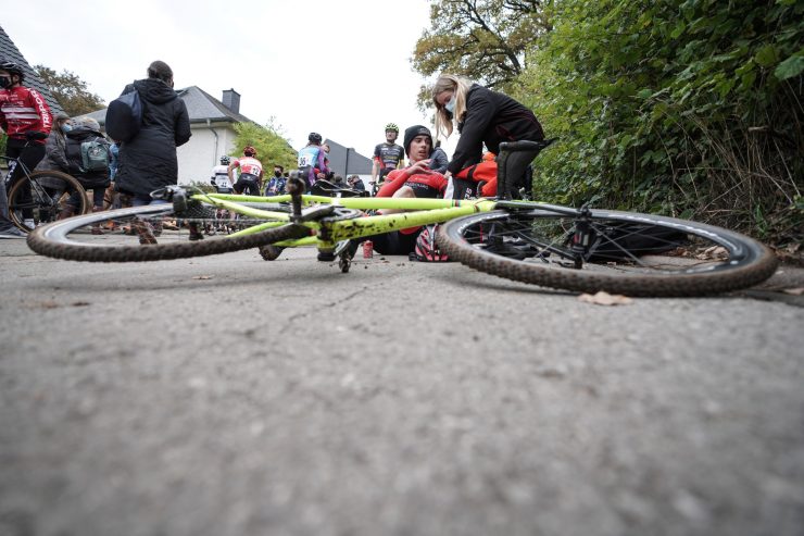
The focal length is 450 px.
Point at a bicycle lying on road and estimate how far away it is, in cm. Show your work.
Position in the image: (463, 234)
Edge pixels: (39, 228), (773, 256)
Size in the image = √((773 - 39)² + (256 - 228)²) = 735 px
Physical size ≈ 151.2 cm
Distance = focal length · physical size / size in the image = 450 · 151.2 / 735 = 92.6 cm
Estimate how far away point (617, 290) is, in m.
0.680
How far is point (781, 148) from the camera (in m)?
1.054
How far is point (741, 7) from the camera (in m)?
0.981
